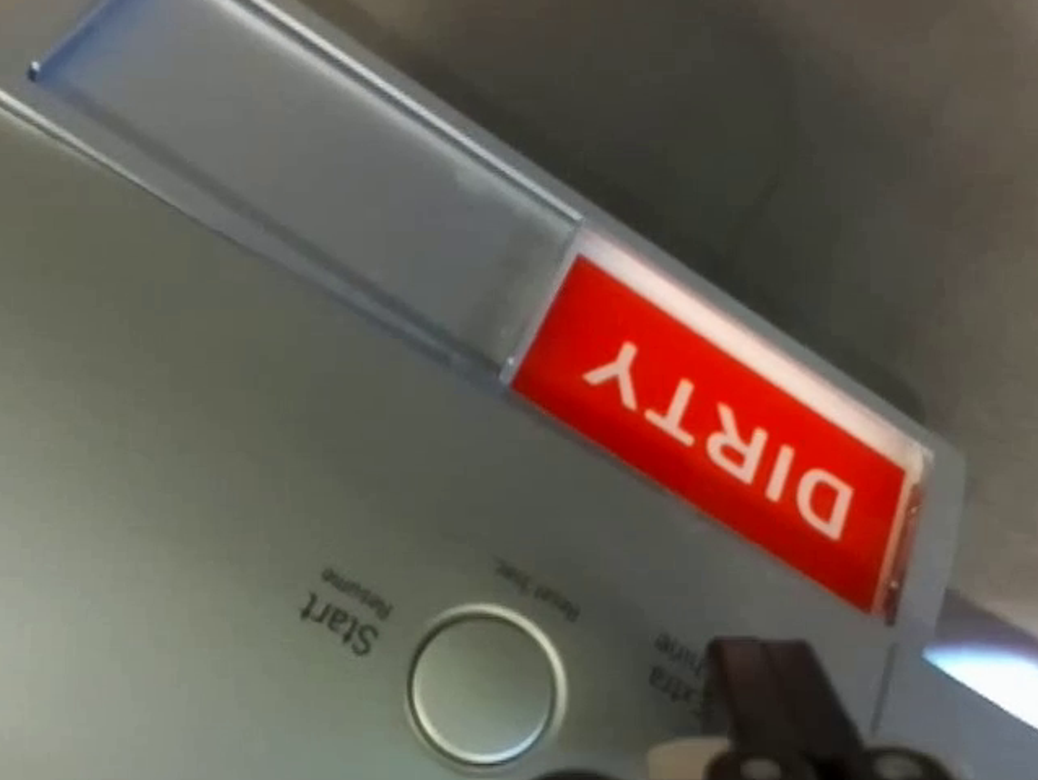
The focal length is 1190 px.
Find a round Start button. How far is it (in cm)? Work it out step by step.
Location: (484, 686)
Endpoints: (487, 604), (487, 769)
Size in pixels = 769 - 604 = 165 px
Real size ≈ 2.3 cm
Distance from the camera = focal length · real size / size in pixels = 1190 · 2.3 / 165 = 16.6 cm
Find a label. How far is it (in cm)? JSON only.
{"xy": [715, 427], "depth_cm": 21.0}
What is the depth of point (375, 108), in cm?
20.2
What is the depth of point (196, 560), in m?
0.158
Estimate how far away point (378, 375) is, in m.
0.176
